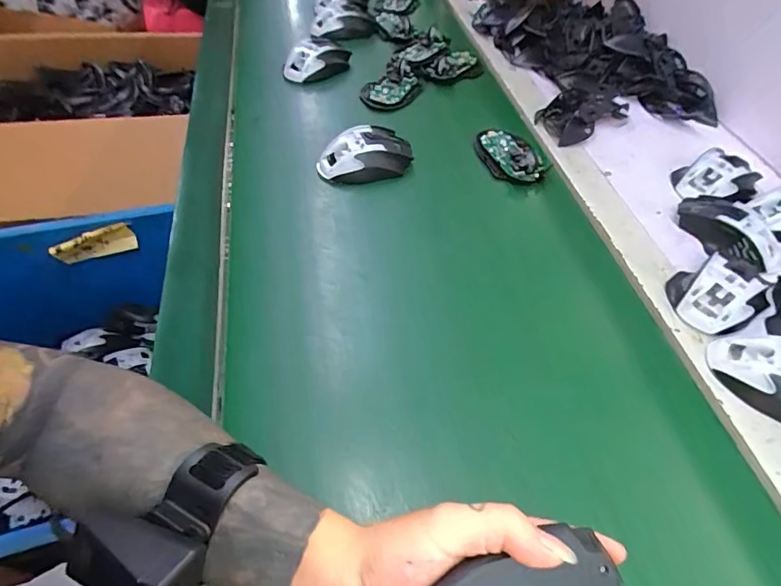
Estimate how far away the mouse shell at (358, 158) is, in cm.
55.2
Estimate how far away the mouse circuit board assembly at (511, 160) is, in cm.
58.0
